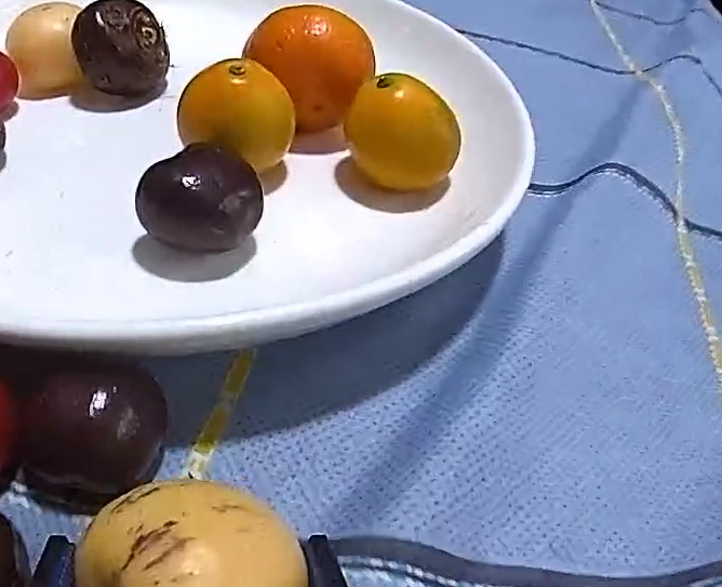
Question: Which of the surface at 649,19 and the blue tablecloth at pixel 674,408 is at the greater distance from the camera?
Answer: Seen from the camera, of the surface at 649,19 and the blue tablecloth at pixel 674,408 the further one is the surface at 649,19.

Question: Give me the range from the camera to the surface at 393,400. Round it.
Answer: The camera sees the surface at 393,400 at a depth of 17 centimeters.

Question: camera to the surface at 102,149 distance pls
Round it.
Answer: The surface at 102,149 is at a depth of 22 centimeters.

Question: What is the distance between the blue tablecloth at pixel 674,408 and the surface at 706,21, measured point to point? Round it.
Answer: Straight-line distance, the blue tablecloth at pixel 674,408 to the surface at 706,21: 45 centimeters.

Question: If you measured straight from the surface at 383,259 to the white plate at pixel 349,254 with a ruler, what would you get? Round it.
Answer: Between the surface at 383,259 and the white plate at pixel 349,254, the distance is 1 centimeter.

